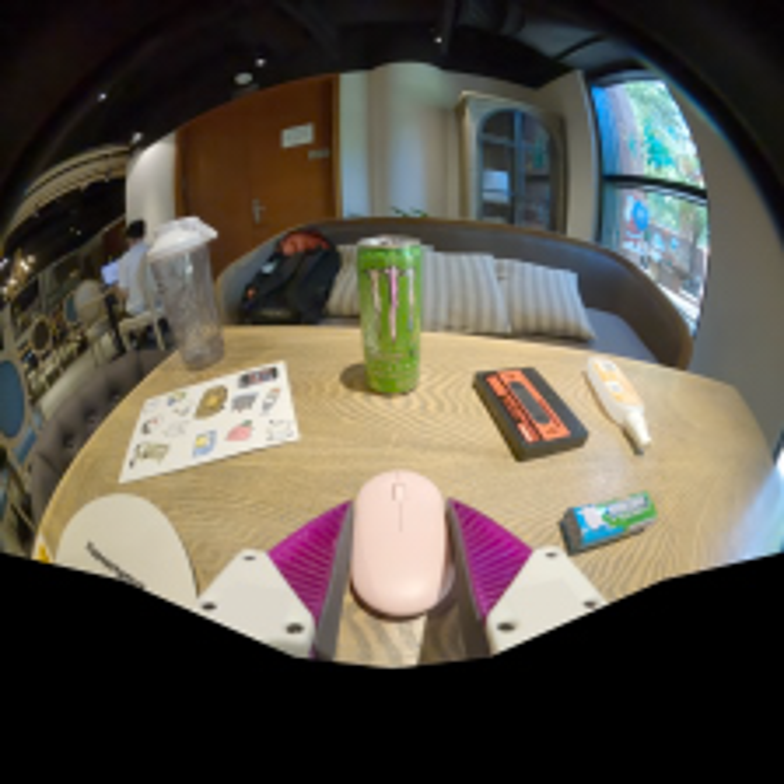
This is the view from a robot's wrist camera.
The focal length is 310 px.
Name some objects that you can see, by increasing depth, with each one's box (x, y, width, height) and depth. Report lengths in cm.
1. blue green gum pack: [560, 494, 98, 59], 15.8 cm
2. green beverage can: [357, 234, 67, 162], 23.7 cm
3. white glue bottle: [588, 357, 63, 91], 28.3 cm
4. clear plastic cup: [147, 217, 77, 154], 28.4 cm
5. white sticker sheet: [119, 360, 182, 123], 29.7 cm
6. striped pillow: [497, 259, 98, 81], 94.1 cm
7. striped pillow: [424, 252, 87, 84], 99.2 cm
8. gray sofa: [217, 217, 476, 151], 99.3 cm
9. black backpack: [238, 231, 102, 95], 106.1 cm
10. striped pillow: [326, 245, 34, 73], 111.3 cm

